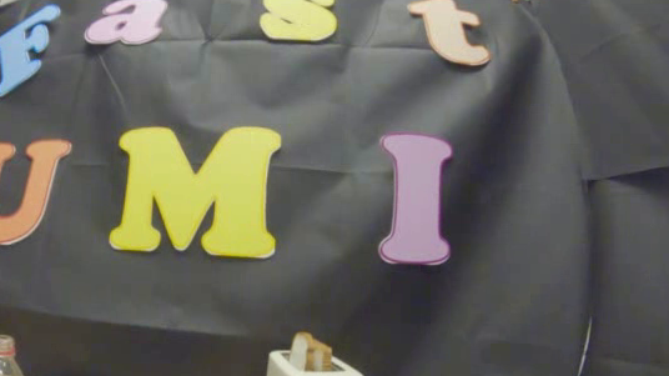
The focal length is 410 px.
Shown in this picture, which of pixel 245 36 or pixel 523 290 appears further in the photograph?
pixel 245 36

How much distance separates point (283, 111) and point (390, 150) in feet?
0.816

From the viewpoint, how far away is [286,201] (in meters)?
0.850

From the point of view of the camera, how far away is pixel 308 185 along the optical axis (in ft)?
2.840

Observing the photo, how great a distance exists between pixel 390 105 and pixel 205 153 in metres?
0.434

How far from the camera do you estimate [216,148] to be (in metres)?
0.874

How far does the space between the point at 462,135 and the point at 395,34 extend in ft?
1.161

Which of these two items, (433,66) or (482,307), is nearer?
(482,307)

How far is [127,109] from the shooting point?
897mm

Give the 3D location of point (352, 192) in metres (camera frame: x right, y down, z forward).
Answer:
(0.038, 0.010, 0.864)

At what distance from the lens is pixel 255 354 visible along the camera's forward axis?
76.0 cm

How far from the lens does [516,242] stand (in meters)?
0.881

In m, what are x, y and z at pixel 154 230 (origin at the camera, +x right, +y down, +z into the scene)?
(-0.379, 0.090, 0.812)

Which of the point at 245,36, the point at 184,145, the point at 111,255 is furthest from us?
the point at 245,36

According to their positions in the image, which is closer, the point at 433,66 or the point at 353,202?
the point at 353,202

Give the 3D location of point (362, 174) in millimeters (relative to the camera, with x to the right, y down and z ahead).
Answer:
(60, -35, 880)

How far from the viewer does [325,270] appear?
81.0cm

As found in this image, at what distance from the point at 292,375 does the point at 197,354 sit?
28.1 cm

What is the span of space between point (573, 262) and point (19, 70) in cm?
156.2

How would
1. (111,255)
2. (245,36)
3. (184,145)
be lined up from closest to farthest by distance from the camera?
(111,255) < (184,145) < (245,36)

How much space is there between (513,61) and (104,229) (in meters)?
1.148

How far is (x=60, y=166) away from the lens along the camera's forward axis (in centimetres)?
83.8

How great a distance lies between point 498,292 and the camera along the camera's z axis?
0.850 meters
